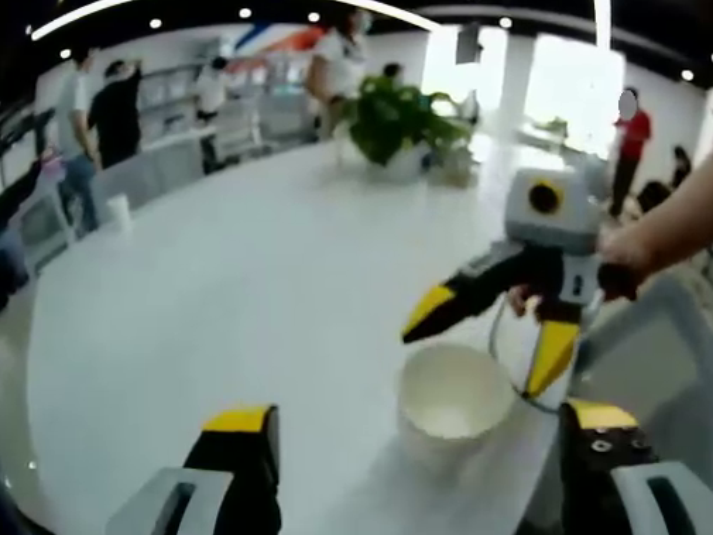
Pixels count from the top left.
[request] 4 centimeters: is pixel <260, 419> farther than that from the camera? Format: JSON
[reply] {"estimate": true}
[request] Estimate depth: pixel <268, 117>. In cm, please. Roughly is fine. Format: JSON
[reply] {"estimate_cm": 259}
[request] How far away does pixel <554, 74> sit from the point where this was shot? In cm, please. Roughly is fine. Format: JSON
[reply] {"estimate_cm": 335}
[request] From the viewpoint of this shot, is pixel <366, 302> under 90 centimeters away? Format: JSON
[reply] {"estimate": true}
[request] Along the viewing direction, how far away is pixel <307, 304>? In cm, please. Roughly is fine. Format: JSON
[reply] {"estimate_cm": 42}
